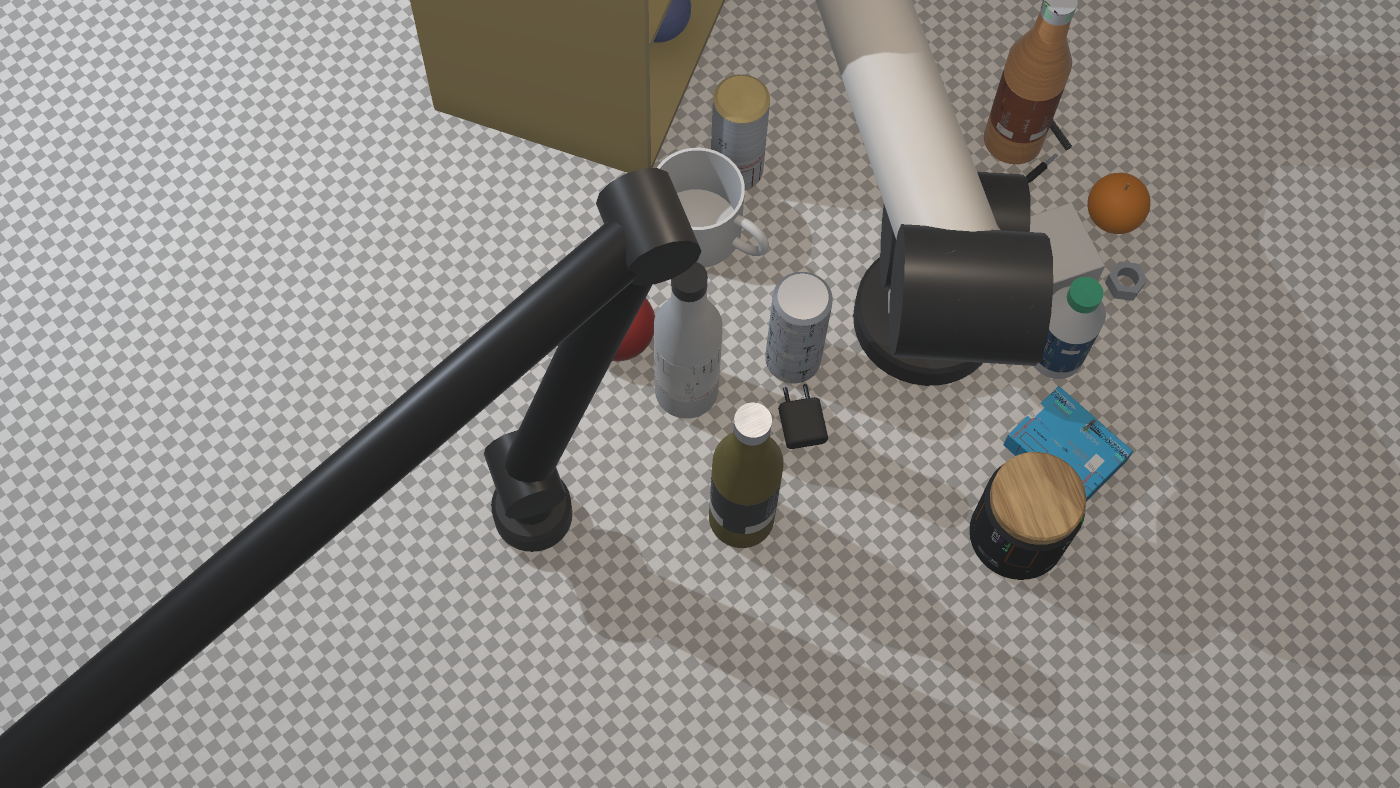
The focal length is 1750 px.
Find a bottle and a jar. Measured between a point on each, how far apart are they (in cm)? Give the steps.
Bottle: pixel (687, 347), depth ≈ 149.7 cm
Jar: pixel (1028, 515), depth ≈ 148.5 cm
Offset across the image ≈ 32.4 cm
Depth offset = 149.7 - 148.5 = 1.2 cm
Total distance = √(offset across the image² + depth offset²) = √(32.4² + 1.2²) = 32.4 cm
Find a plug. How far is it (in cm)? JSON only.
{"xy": [802, 421], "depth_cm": 161.3}
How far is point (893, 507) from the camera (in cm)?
160.1
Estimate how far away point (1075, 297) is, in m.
1.542
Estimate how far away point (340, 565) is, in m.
1.570
